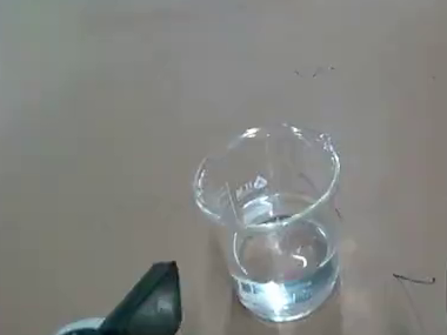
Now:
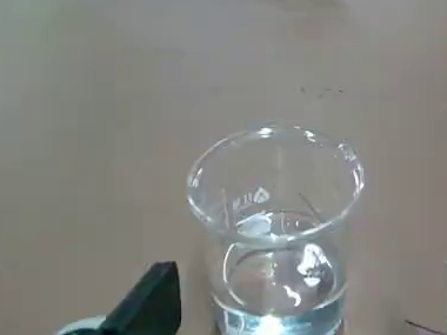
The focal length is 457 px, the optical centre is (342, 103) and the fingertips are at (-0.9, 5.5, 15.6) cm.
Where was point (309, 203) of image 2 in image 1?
[309, 180]
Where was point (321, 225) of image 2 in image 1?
[309, 208]
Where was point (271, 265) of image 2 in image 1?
[273, 239]
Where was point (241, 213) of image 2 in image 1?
[244, 199]
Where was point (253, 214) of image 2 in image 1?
[254, 199]
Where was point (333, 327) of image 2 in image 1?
[332, 283]
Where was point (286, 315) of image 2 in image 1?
[288, 280]
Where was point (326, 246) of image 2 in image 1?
[317, 220]
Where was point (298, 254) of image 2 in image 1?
[295, 228]
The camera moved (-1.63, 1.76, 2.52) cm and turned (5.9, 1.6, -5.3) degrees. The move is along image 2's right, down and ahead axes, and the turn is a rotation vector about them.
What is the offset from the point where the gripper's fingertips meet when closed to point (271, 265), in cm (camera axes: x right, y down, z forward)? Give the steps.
Match in image 1: (273, 239)
Lens distortion: small
Corrected for the turn = (273, 239) rotated by (-5.9, -1.6, 5.3) degrees = (242, 285)
Parallax in x = 242 - 271 = -29 px
Pixels from centre = 242 - 342 = -100 px
Depth = (focal length * move right - pixels from centre * move ahead) / parallax = (457 * (-1.63) - (-100) * 2.52) / (-29) = (-744.91 - (-252)) / (-29) = -492.91 / (-29) = 17.0 cm
Right of the camera = (x - centre x) * depth / focal length = (271 - 342) * 17.0 / 457 = -2.6 cm
Down from the camera = (y - centre y) * depth / focal length = (265 - 103) * 17.0 / 457 = 6.0 cm
Offset = (right, down, depth) - fingertips = (-2.6, 6.0, 17.0) - (-0.9, 5.5, 15.6) = (-1.7, 0.5, 1.4) cm
Between the fingers? maybe
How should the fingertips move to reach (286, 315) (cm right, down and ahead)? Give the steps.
Match in image 1: (288, 280)
Lens distortion: small
Corrected for the turn = (288, 280) rotated by (-5.9, -1.6, 5.3) degrees = (253, 331)
Parallax in x = 253 - 286 = -33 px
Pixels from centre = 253 - 342 = -89 px
Depth = (focal length * move right - pixels from centre * move ahead) / parallax = (457 * (-1.63) - (-89) * 2.52) / (-33) = (-744.91 - (-224.28)) / (-33) = -520.63 / (-33) = 15.8 cm
Right of the camera = (x - centre x) * depth / focal length = (286 - 342) * 15.8 / 457 = -1.9 cm
Down from the camera = (y - centre y) * depth / focal length = (315 - 103) * 15.8 / 457 = 7.3 cm
Offset = (right, down, depth) - fingertips = (-1.9, 7.3, 15.8) - (-0.9, 5.5, 15.6) = (-1.0, 1.8, 0.2) cm
Between the fingers? no
